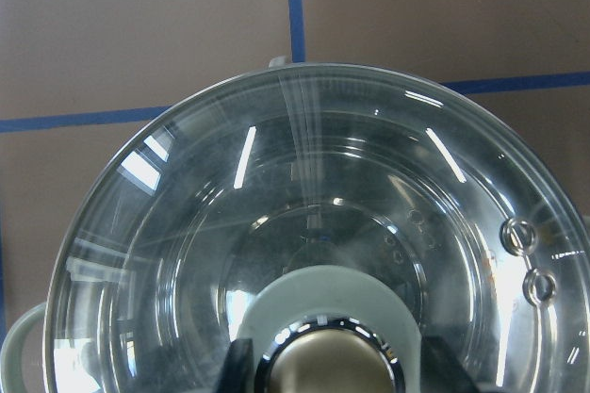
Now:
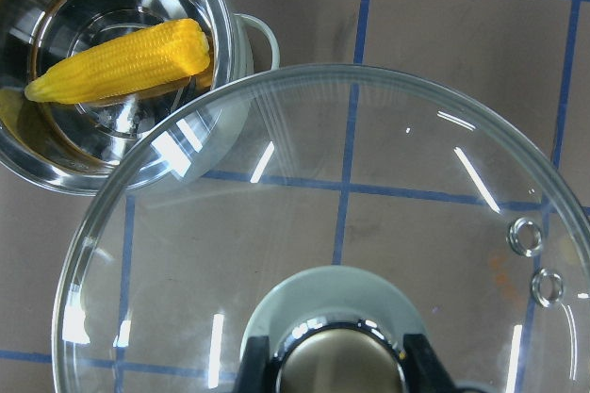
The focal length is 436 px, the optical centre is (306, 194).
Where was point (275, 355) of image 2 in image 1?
moved
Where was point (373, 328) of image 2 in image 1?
moved
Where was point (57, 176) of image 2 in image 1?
out of view
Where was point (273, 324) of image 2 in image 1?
moved
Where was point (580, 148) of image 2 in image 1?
out of view
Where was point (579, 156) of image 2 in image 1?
out of view
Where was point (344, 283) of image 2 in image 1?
moved
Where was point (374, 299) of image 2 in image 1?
moved
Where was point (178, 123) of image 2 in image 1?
moved
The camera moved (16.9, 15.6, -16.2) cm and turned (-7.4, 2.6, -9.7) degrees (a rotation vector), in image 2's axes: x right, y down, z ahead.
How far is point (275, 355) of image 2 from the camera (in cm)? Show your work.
Same point in image 1: it moved, so can't triangulate
Estimated depth ≈ 14.0 cm
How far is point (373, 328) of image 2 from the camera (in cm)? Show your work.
Same point in image 1: it moved, so can't triangulate
Estimated depth ≈ 13.6 cm
